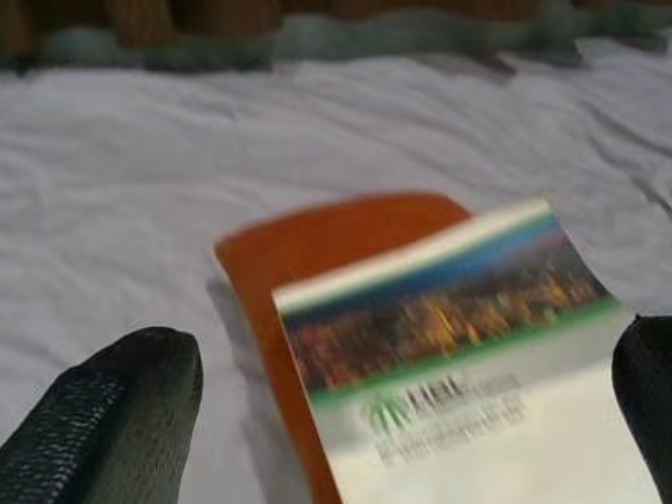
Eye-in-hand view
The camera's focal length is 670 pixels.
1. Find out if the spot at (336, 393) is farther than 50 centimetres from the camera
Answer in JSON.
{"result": false}
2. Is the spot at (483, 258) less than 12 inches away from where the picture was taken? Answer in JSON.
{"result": false}
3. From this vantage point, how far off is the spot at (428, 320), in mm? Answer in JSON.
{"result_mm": 403}
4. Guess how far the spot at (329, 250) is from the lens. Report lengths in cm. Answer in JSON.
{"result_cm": 50.8}
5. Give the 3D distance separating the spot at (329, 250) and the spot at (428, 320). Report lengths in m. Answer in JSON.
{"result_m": 0.128}
